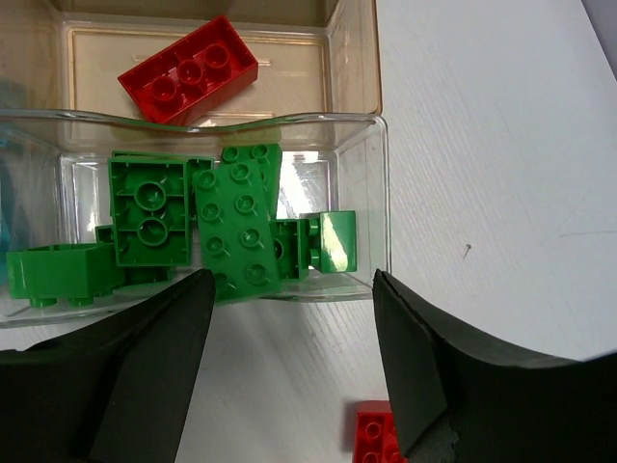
<question>What lateral correction lines the TCP up with the loose red brick located at (376, 435)? Tell me briefly.</question>
<answer>Just about 0.044 metres to the right.</answer>
<question>Is the green legos located at (223, 232) sitting left or right of the fingertips? Tell me briefly.</question>
<answer>The green legos located at (223, 232)? left.</answer>
<question>fingertips to the green legos located at (223, 232), forward component along the gripper's axis only? Tell me briefly.</question>
<answer>Around 0.029 metres forward.</answer>
